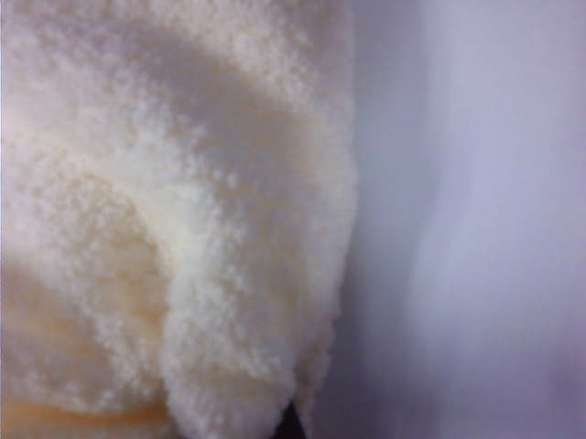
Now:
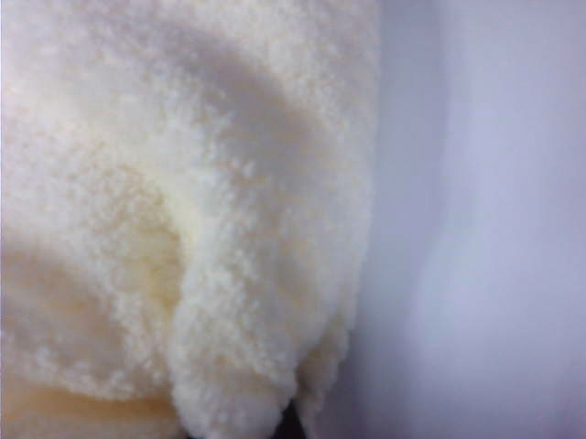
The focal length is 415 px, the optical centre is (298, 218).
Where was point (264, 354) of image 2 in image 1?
moved
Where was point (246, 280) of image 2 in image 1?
moved
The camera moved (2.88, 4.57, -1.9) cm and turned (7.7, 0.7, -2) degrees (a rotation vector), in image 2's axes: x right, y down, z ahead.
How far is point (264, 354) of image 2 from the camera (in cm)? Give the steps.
Match in image 1: it moved, so can't triangulate
Depth by eye: about 8.8 cm
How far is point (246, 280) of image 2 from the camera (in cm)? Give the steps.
Match in image 1: it moved, so can't triangulate
Depth by eye: about 9.2 cm
